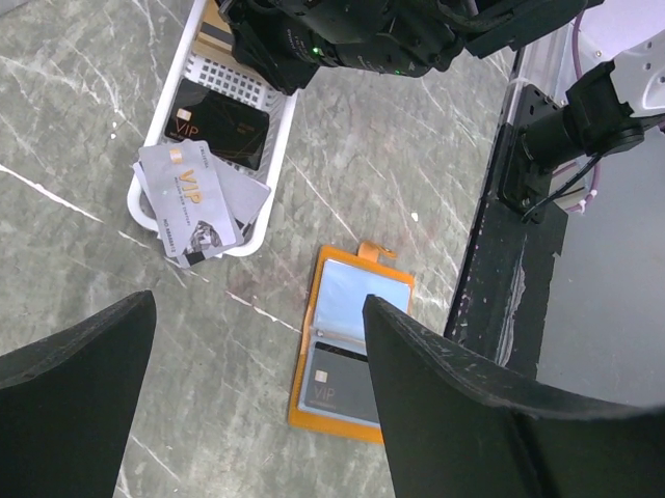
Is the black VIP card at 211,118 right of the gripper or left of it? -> Left.
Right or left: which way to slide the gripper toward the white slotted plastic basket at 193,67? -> Left.
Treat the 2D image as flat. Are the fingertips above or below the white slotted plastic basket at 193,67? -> Below.
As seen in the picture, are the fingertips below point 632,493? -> Nope.
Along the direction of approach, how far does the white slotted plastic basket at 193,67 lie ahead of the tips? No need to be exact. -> 0.30 m.
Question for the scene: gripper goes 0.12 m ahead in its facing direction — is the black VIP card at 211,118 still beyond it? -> Yep.
